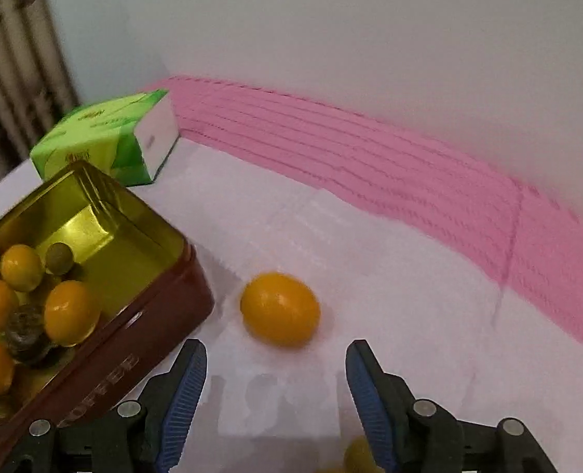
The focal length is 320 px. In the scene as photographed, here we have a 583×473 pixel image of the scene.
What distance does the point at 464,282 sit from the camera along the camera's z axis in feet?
0.609

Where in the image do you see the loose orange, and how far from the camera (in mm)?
[280, 309], 152 mm

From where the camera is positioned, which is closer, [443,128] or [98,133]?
[98,133]

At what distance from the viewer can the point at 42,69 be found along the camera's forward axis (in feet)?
2.368

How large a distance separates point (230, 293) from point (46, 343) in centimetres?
12.5

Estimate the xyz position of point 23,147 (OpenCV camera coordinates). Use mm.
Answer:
(-907, -338, 772)

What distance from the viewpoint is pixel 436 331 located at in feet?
0.538

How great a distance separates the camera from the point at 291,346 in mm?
159

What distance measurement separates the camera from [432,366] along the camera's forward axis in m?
0.150

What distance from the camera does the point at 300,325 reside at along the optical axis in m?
0.152

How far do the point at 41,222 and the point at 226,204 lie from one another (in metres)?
0.167

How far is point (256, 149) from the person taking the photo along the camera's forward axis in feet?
0.975

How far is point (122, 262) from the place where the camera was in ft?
0.663

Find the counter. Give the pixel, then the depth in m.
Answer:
[406,276], 0.191 m

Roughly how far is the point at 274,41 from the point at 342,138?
0.575 ft

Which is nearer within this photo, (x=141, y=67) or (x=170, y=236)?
(x=170, y=236)

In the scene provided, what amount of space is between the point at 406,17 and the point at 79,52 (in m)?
0.902

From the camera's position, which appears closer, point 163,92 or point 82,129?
point 82,129

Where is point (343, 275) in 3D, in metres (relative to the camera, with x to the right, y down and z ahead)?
(0.032, 0.023, 0.193)
